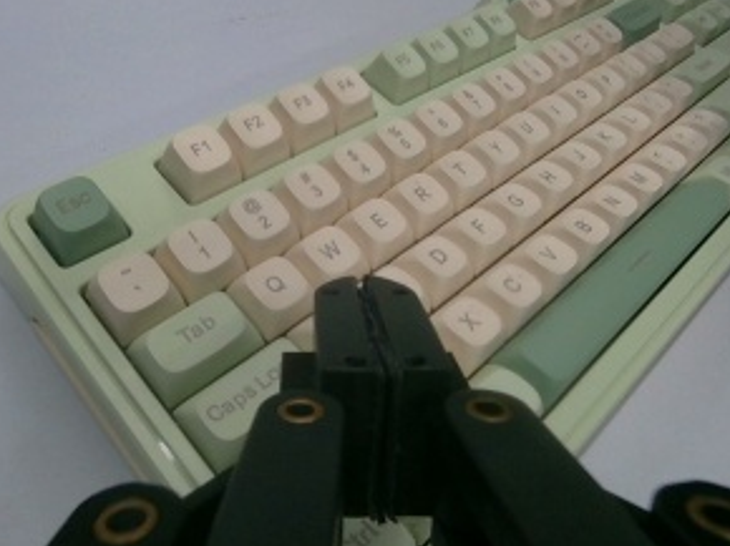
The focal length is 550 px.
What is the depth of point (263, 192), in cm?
15.0
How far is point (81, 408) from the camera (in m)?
0.145
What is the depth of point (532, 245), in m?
0.158
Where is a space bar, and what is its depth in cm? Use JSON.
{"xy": [539, 361], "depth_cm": 13.6}
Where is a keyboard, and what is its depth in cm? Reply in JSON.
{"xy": [544, 162], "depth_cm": 18.1}
